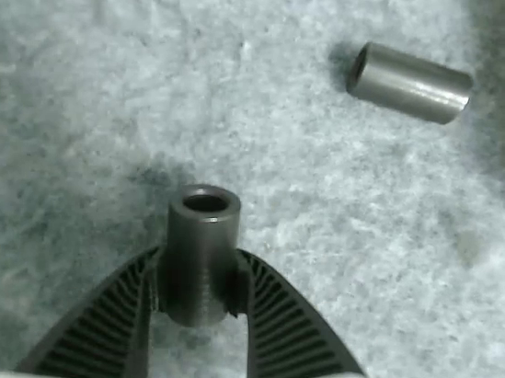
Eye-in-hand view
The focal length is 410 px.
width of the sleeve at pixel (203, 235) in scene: 20 millimetres
